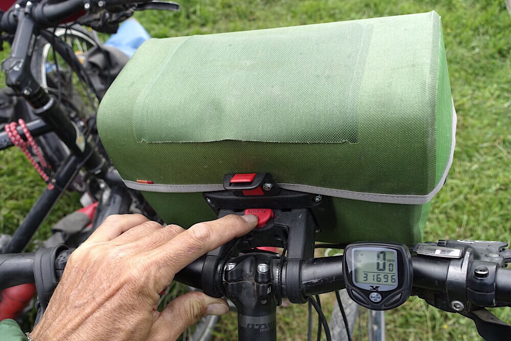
1. I'm about to grab the black plastic clamp seen at (46, 272). How wide is it?
(A) 4.9cm
(B) 1.9cm
(C) 3.1cm
(B) 1.9cm
2. Check the length of the black plastic clamp seen at (46, 272).
(A) 4.9cm
(B) 1.3cm
(C) 9.8cm
(D) 2.5cm
(A) 4.9cm
3. I'd like the real length of the green handlebar bag, please.
(A) 62.1cm
(B) 28.8cm
(C) 42.3cm
(D) 19.6cm
(B) 28.8cm
4. How wide should I open the fingers to get around the cycling computer?
(A) 3.1cm
(B) 5.3cm
(C) 1.8cm
(D) 1.1cm
(B) 5.3cm
5. Can you estimate how far the green handlebar bag seen at (292, 119) is from the black plastic clamp seen at (46, 272)?
(A) 5.1cm
(B) 23.6cm
(C) 11.0cm
(B) 23.6cm
6. Checking: how far is the cycling computer from my camera right now?
(A) 24.4cm
(B) 48.7cm
(B) 48.7cm
